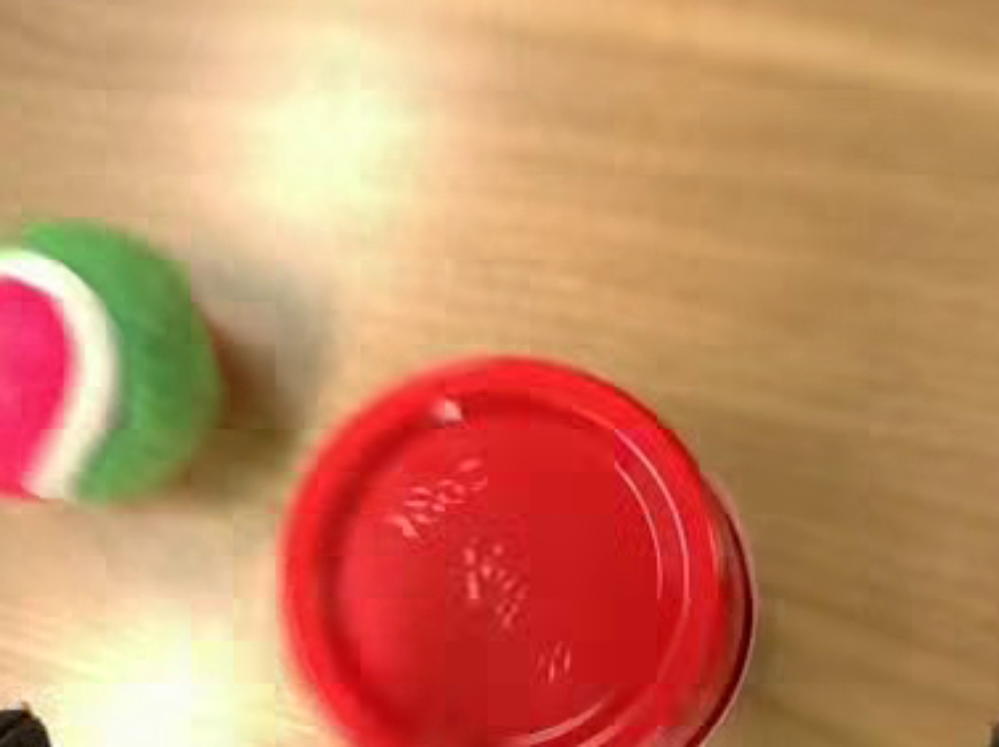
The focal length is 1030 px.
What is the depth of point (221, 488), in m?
0.265
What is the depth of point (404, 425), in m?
0.145
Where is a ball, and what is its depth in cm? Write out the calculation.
Pixel: (62, 361)
Opposite edges: (2, 244), (130, 500)
Span in pixels = sqrt((130 - 2)^2 + (500 - 244)^2) = 286 px
Real span: about 6.3 cm
Depth = focal length * real span / span in pixels = 1030 * 6.3 / 286 = 22.7 cm
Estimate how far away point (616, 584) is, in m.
0.136
